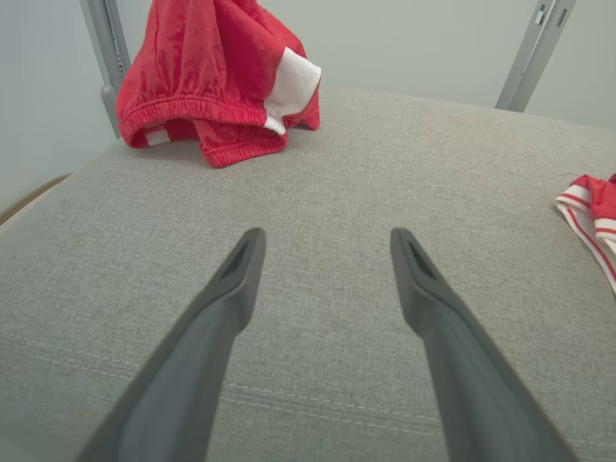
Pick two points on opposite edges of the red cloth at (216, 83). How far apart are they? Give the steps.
Real size: about 18.2 cm
Edges: (122, 83), (317, 83)
Apparent size = 317 - 122 = 195 px
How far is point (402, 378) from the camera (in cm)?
18.3
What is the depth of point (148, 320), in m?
0.19
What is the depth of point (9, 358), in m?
0.18
